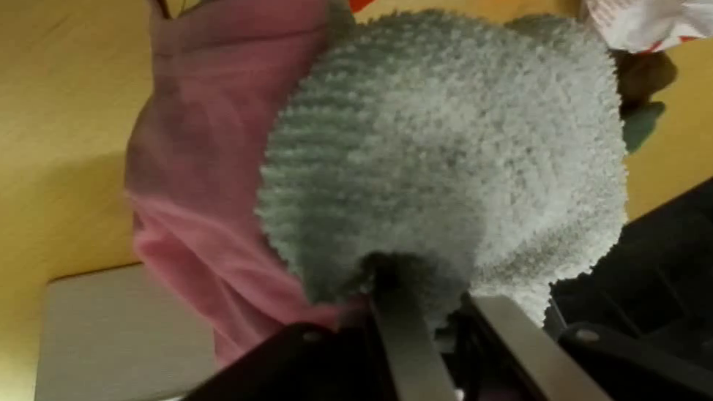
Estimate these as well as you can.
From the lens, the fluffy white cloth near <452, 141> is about 0.13 m away.
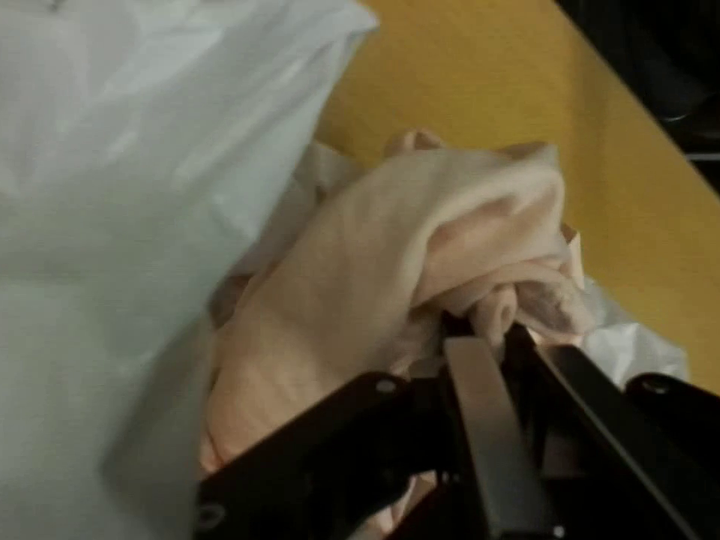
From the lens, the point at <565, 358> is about 0.13 m away.
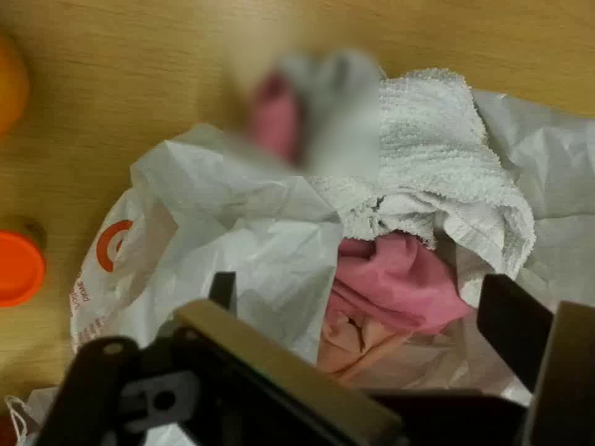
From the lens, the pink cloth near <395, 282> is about 0.30 m away.
